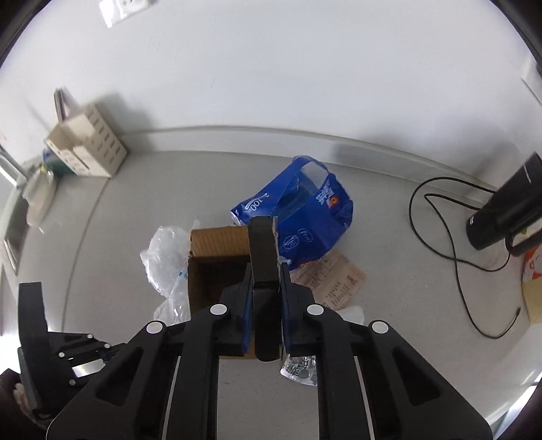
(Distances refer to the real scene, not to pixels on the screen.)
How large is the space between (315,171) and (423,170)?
20.5 centimetres

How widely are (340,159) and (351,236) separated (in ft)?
0.401

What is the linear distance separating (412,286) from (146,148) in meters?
0.517

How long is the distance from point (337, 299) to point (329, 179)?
14.0 cm

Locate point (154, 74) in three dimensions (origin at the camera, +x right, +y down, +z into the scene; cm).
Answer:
(-16.4, -20.9, 21.1)

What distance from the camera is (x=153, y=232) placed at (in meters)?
0.286

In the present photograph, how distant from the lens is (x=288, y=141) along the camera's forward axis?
0.976 ft

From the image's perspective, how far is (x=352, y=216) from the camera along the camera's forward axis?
274 millimetres

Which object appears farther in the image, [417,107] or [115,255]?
[115,255]

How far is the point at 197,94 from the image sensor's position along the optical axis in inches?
9.79

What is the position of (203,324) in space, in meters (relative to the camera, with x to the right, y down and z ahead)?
(-0.025, 0.038, 0.068)

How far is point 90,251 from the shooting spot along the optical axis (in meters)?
0.280

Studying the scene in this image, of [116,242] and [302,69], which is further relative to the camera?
[116,242]

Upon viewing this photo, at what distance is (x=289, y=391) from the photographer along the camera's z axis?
0.603ft

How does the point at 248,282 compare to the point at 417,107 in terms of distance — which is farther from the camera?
the point at 417,107

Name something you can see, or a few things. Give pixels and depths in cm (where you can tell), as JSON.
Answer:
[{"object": "cable", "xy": [476, 208]}, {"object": "beige organizer", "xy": [85, 148]}, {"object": "receipt", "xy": [332, 281], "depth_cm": 23.2}, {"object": "blue plastic bag", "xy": [297, 209], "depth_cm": 19.8}]

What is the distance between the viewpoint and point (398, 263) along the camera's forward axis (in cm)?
24.0

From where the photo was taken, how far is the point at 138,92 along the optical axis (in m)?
0.240
